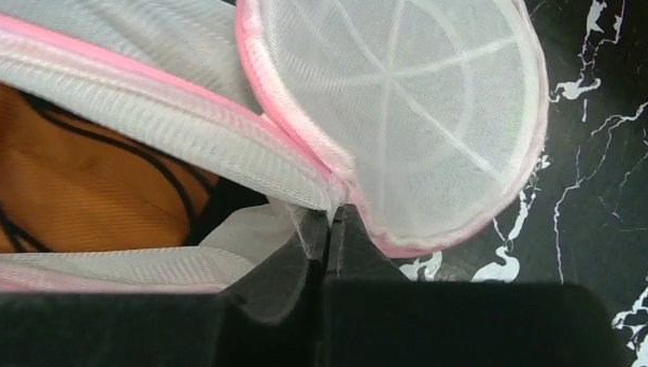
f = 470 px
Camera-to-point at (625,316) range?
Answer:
~234 mm
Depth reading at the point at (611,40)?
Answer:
~222 mm
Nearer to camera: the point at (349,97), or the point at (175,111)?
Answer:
The point at (175,111)
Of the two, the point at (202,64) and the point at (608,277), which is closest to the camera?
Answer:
The point at (202,64)
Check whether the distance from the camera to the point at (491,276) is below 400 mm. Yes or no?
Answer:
Yes
